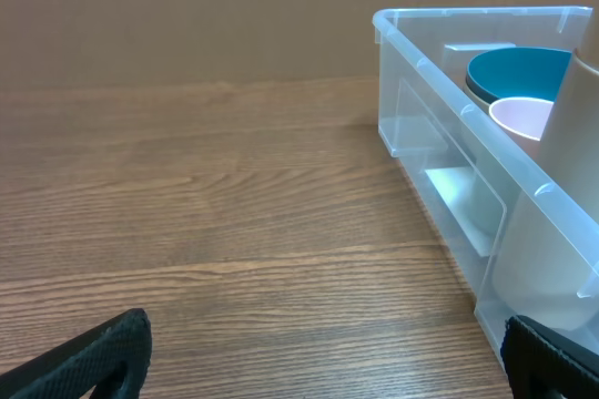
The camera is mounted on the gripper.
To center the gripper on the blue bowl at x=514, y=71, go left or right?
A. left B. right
B.
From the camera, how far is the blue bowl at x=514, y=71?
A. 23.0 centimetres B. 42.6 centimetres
B.
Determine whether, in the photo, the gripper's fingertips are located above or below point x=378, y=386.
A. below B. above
B.
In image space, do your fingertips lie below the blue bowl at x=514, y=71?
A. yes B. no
A.
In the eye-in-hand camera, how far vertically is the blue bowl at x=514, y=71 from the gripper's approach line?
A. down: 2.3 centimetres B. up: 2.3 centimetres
B.
